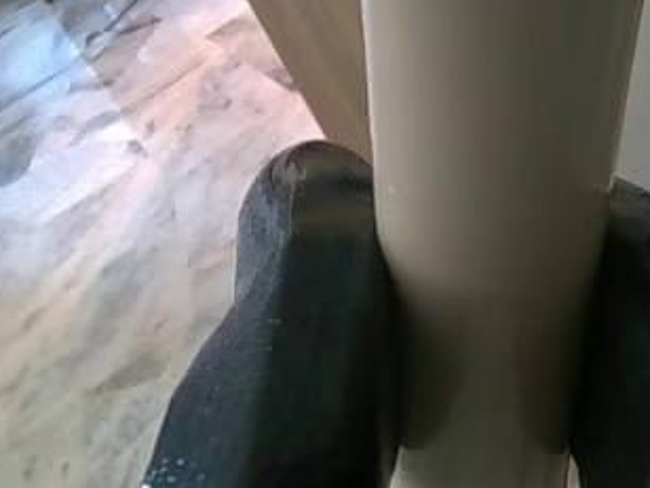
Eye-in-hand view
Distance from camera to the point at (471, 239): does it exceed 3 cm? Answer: Yes
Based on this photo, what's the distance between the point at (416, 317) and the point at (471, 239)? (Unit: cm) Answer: I get 1.2 cm.
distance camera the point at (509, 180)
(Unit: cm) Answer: Estimated at 6.6 cm.
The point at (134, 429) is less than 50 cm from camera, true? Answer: No
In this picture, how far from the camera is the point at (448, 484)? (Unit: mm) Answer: Depth: 92 mm.
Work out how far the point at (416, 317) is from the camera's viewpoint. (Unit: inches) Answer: That's 3.1 in.
